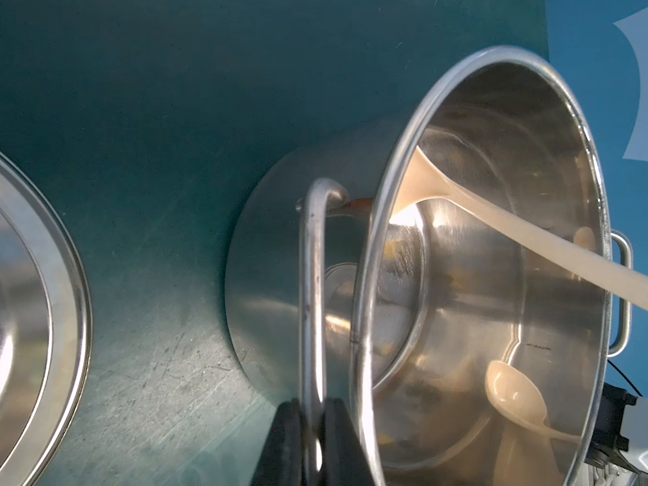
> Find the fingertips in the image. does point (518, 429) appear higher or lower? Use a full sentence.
In the image, point (518, 429) appears lower than the fingertips.
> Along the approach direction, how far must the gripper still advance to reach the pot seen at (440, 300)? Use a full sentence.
The pot seen at (440, 300) lies ahead of the gripper tips, along the gripper axis, by 0.211 m.
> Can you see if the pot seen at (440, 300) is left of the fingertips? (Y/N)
N
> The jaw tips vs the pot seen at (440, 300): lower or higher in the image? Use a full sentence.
In the image, the jaw tips appear lower than the pot seen at (440, 300).
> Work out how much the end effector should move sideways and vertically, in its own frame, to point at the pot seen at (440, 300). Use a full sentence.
The sideways and vertical offset from the gripper's axis to the pot seen at (440, 300) is 0.136 m right and 0.153 m down.
